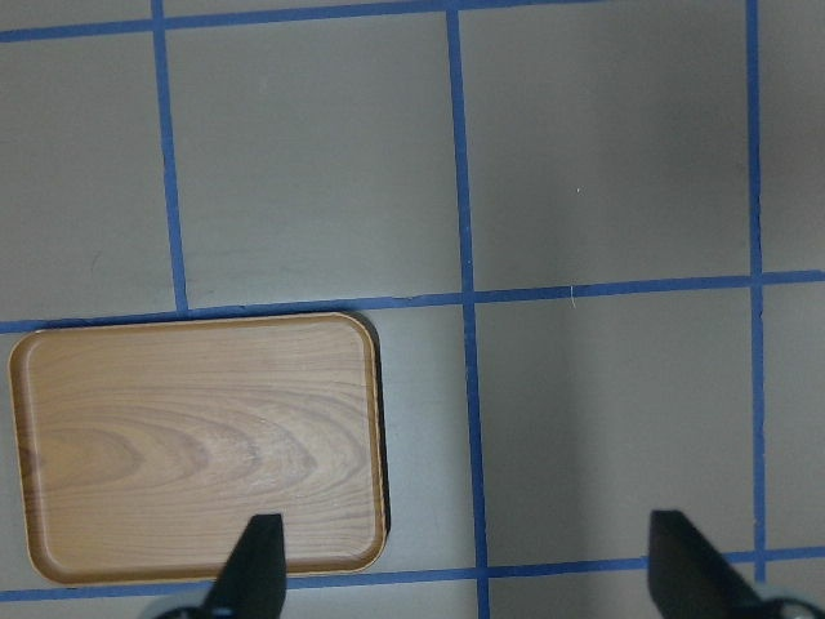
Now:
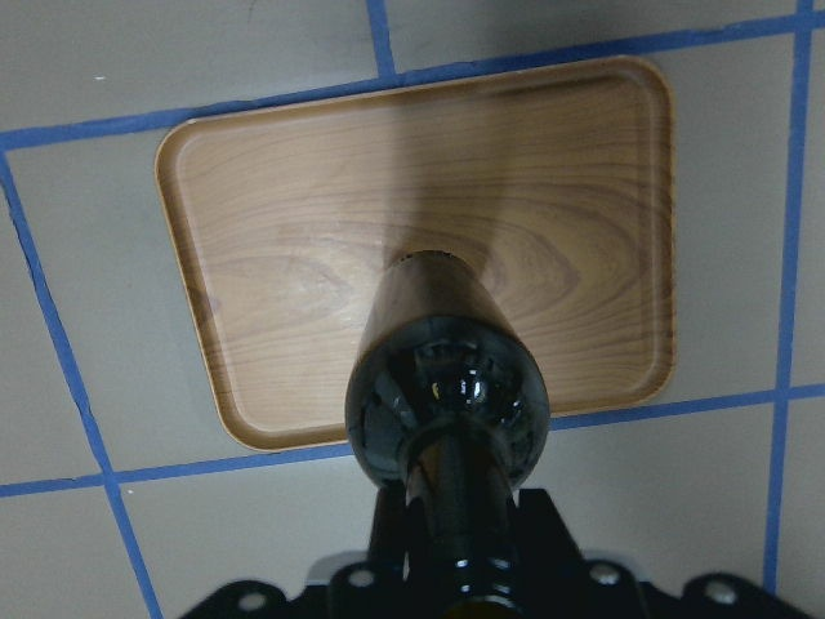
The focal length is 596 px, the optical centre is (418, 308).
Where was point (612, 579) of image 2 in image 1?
on the gripper
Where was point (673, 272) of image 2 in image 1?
[387, 465]
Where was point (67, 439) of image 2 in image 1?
out of view
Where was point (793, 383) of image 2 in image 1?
[490, 564]
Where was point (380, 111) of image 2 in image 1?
[173, 334]
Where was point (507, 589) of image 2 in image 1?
moved
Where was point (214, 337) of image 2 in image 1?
[35, 487]
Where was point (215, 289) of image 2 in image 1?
[42, 450]
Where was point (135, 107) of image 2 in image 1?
[6, 317]
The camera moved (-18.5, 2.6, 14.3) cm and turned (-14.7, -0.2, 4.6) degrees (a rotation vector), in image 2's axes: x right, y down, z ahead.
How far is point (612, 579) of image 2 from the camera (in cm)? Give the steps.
Same point in image 1: it moves with the camera, so can't triangulate
Depth by eye ≈ 11.2 cm
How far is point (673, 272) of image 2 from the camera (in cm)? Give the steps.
Same point in image 1: (387, 465)
Lens distortion: small
Corrected for the turn = (387, 465) rotated by (14.7, 0.2, -4.6) degrees = (396, 311)
Disparity in x = 396 - 673 = -277 px
Pixels from centre = 396 - 418 = -22 px
Depth = (focal length · move right - pixels from centre · move ahead) / disparity = (596 · (-18.5) - (-22) · 14.3) / (-277) = (-11026 - (-314.6)) / (-277) = -10711.4 / (-277) = 38.7 cm
